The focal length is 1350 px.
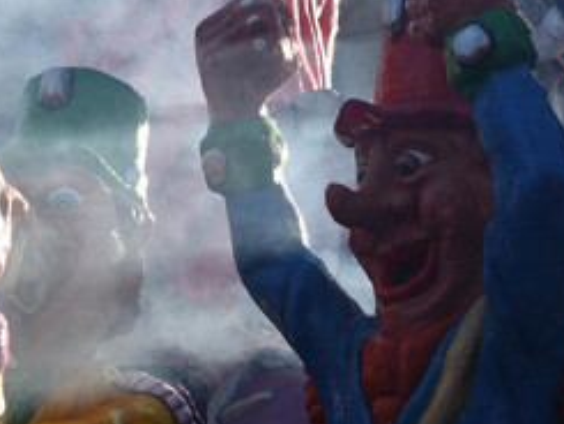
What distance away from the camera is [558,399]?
2402 millimetres

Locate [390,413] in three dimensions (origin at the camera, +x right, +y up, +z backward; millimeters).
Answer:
(201, -374, -2543)

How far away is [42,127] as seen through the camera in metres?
3.17

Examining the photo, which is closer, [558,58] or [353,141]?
[353,141]

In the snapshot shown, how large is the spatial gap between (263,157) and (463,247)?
1.74 ft

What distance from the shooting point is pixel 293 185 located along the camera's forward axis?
3686mm

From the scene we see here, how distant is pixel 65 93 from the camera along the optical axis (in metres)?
3.19

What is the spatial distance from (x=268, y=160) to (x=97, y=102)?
0.55 meters

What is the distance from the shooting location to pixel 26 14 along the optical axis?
3.77 metres

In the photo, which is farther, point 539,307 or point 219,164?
point 219,164

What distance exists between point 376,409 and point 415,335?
16 centimetres

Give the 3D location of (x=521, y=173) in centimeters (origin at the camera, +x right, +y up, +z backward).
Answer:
(41, 7, -231)

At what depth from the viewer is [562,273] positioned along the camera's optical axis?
236cm

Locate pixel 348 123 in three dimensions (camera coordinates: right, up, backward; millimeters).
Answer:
(132, 176, -2678)

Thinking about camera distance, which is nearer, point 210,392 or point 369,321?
point 369,321

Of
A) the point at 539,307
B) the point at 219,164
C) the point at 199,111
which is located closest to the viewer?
the point at 539,307

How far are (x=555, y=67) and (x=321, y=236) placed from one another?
1.27 m

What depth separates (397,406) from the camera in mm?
2535

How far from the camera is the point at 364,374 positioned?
262 centimetres

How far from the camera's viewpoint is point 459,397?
2422 mm

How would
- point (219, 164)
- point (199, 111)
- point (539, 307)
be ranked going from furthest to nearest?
point (199, 111)
point (219, 164)
point (539, 307)

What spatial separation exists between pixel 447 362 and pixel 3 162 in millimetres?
1201

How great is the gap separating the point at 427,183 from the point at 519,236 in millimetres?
300
